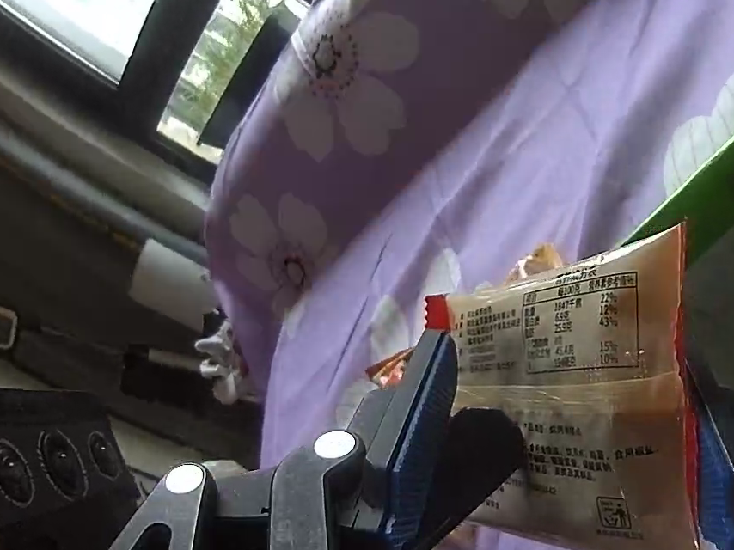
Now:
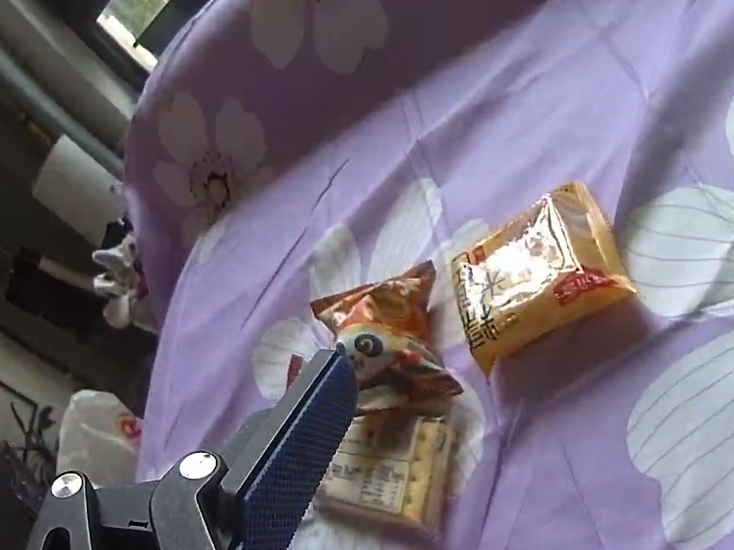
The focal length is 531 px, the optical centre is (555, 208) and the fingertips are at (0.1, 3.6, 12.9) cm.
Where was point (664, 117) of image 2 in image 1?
[610, 171]
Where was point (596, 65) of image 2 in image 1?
[567, 123]
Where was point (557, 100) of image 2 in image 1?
[539, 163]
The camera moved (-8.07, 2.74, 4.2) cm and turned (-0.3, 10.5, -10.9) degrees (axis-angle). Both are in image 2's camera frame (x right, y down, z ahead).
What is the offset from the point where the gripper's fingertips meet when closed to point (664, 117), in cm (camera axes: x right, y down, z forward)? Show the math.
In image 1: (610, 171)
Lens distortion: small
With the camera's turn undone = (610, 171) rotated by (0.3, -10.5, 10.9) degrees = (519, 170)
Shift in x = 519 - 664 = -145 px
Pixels from centre = 519 - 555 = -36 px
Depth = (focal length * move right - pixels from centre * move ahead) / shift = (531 * (-8.07) - (-36) * 4.2) / (-145) = (-4285.17 - (-151.2)) / (-145) = -4133.97 / (-145) = 28.5 cm
Right of the camera ~ 6.0 cm
Down from the camera ~ -5.0 cm
From the fingertips = (right, down, depth) - fingertips = (6.0, -5.0, 28.5) - (0.1, 3.6, 12.9) = (5.9, -8.6, 15.6) cm
If I closed now, would that point be between the fingertips? no
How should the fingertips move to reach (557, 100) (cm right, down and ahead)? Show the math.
In image 1: (539, 163)
Lens distortion: small
With the camera's turn undone = (539, 163) rotated by (0.3, -10.5, 10.9) degrees = (450, 148)
Shift in x = 450 - 557 = -107 px
Pixels from centre = 450 - 555 = -105 px
Depth = (focal length * move right - pixels from centre * move ahead) / shift = (531 * (-8.07) - (-105) * 4.2) / (-107) = (-4285.17 - (-441)) / (-107) = -3844.17 / (-107) = 35.9 cm
Right of the camera = (x - centre x) * depth / focal length = (557 - 555) * 35.9 / 531 = 0.1 cm
Down from the camera = (y - centre y) * depth / focal length = (100 - 208) * 35.9 / 531 = -7.3 cm
From the fingertips = (right, down, depth) - fingertips = (0.1, -7.3, 35.9) - (0.1, 3.6, 12.9) = (0.0, -10.9, 23.0) cm
If I closed now, would that point be between the fingertips? no
